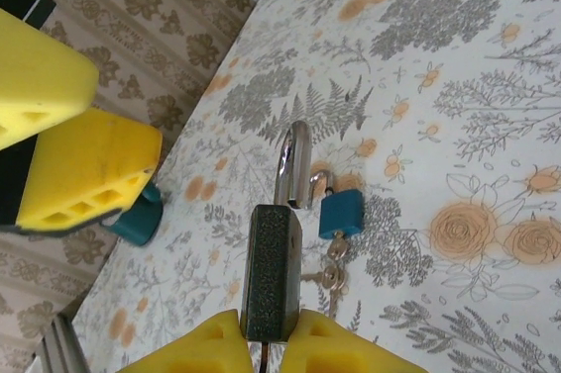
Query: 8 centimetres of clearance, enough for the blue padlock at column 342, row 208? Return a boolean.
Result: True
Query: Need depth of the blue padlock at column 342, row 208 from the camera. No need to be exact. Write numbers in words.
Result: Thirty-one centimetres
